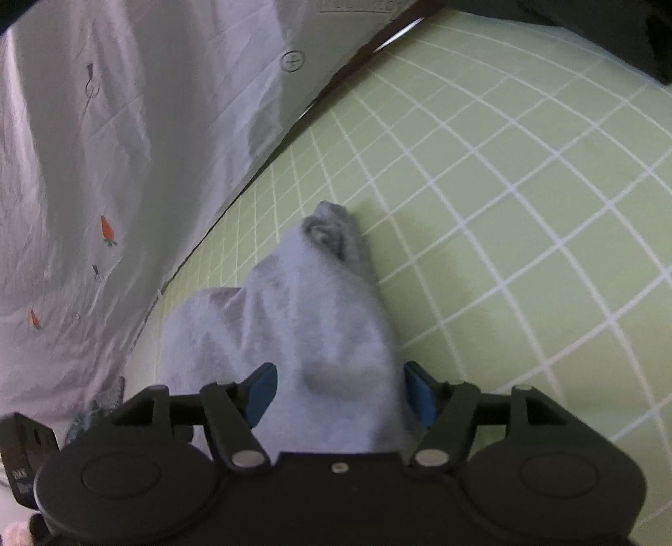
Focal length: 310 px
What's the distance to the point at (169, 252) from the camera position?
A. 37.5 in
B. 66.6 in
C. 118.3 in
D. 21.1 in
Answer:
D
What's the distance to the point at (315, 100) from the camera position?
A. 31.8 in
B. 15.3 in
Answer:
B
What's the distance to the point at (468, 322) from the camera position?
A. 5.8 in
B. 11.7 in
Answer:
A
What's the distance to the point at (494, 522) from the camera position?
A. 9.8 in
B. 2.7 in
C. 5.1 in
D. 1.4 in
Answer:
D
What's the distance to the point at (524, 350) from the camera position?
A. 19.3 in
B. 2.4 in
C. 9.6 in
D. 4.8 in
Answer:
D
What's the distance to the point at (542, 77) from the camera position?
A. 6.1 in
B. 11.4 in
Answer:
A
